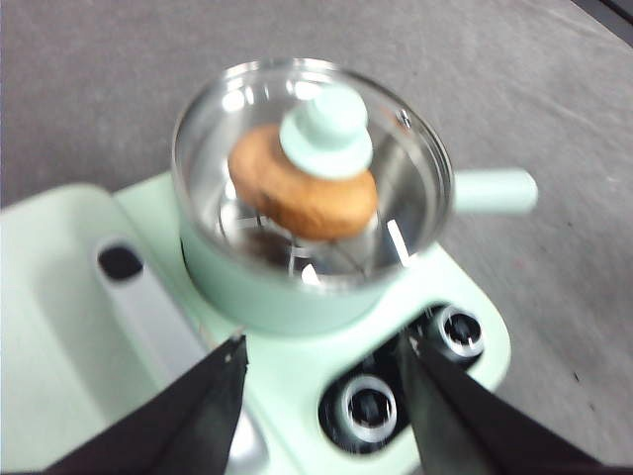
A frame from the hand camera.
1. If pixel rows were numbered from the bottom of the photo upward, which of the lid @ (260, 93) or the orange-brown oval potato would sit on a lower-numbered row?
The orange-brown oval potato.
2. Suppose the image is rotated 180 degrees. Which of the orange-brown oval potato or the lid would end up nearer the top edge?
The orange-brown oval potato.
